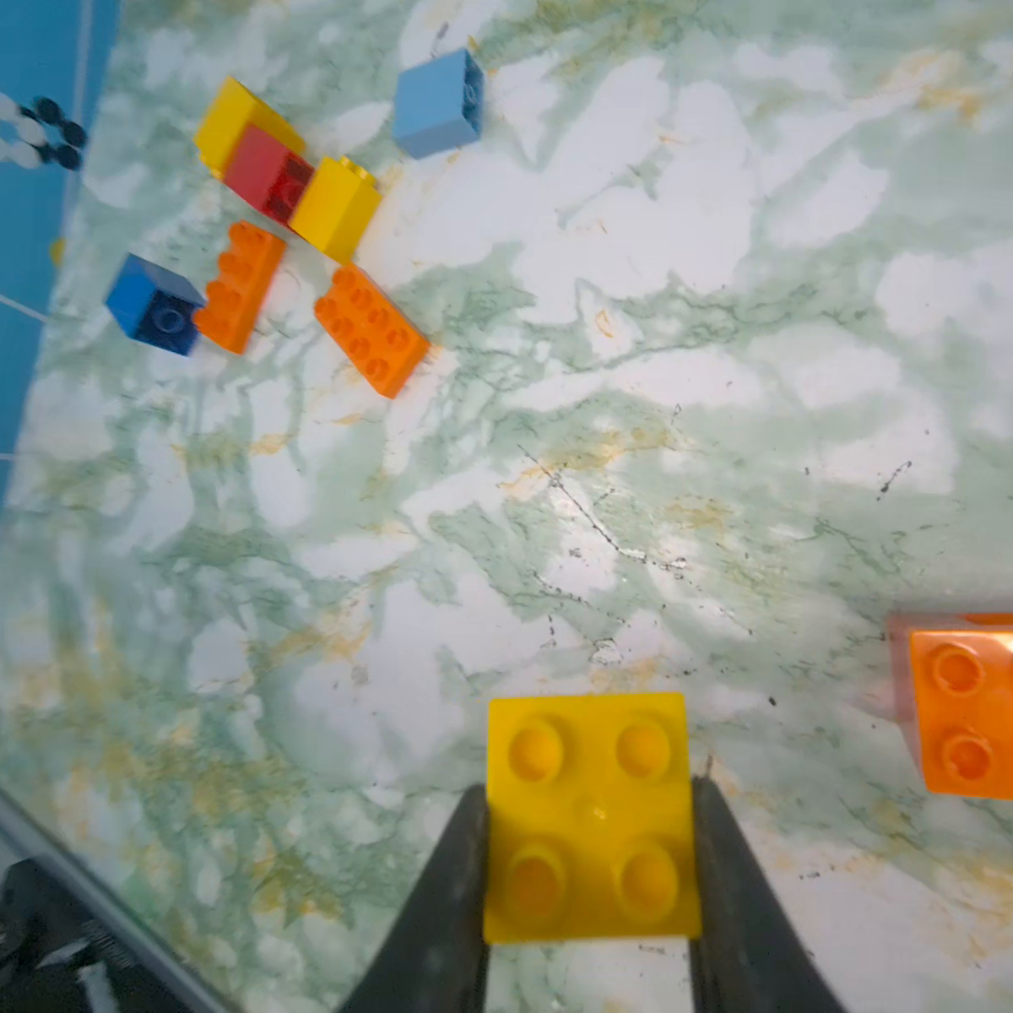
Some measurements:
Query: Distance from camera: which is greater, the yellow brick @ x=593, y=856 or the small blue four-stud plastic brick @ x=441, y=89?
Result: the small blue four-stud plastic brick
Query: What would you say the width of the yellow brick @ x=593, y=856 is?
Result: approximately 3.1 centimeters
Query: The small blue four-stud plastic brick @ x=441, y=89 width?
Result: approximately 4.4 centimeters
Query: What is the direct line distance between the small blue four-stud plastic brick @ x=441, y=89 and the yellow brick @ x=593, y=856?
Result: approximately 29.4 centimeters
